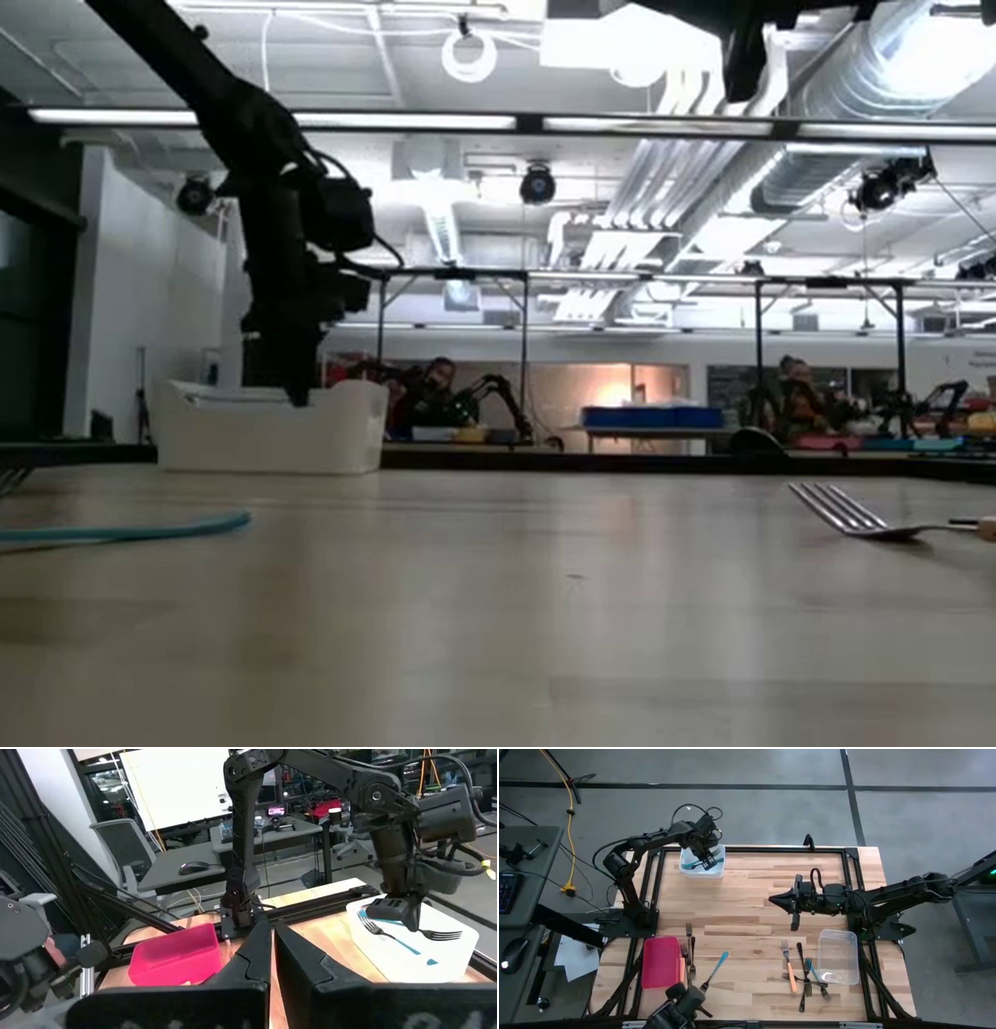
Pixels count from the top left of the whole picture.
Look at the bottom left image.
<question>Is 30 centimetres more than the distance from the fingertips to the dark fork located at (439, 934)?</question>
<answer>No</answer>
